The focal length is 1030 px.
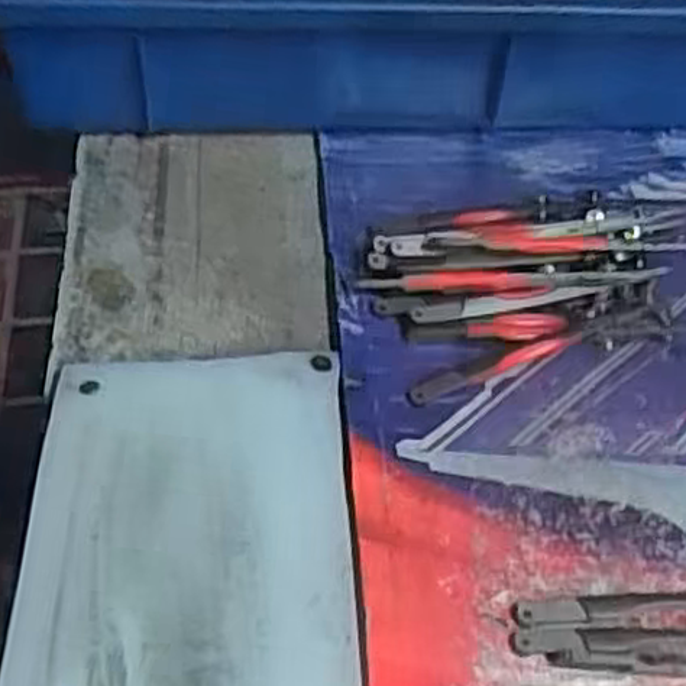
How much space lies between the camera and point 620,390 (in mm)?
360

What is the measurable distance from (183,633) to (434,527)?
8.2 cm

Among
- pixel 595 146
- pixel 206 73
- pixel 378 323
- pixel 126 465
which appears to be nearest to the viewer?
pixel 126 465

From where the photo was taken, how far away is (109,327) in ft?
1.213

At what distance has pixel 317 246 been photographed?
401 mm

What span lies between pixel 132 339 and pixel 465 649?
0.157 metres

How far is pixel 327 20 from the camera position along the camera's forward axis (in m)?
0.390

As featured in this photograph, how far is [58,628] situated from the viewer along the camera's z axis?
0.288m

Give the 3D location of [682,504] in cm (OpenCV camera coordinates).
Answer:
(11.0, 5.2, 33.3)

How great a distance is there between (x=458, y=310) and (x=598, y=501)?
0.276 feet

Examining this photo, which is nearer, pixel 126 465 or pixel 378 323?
pixel 126 465

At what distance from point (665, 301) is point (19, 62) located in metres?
0.268

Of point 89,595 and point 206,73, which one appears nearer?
point 89,595

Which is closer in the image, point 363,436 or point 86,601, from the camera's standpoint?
point 86,601

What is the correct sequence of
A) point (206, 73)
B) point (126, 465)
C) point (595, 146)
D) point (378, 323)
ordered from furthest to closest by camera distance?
point (595, 146), point (206, 73), point (378, 323), point (126, 465)

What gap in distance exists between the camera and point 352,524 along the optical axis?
31.5 cm

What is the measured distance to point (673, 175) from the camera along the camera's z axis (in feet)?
1.450

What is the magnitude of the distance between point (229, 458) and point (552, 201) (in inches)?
7.18

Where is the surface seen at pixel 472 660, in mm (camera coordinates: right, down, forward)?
(36, 88, 293)

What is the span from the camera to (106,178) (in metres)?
0.428

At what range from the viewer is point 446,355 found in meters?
0.365

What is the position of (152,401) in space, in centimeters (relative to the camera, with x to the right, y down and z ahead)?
(-6.2, 1.9, 34.1)

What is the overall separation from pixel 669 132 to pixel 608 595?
0.785 ft
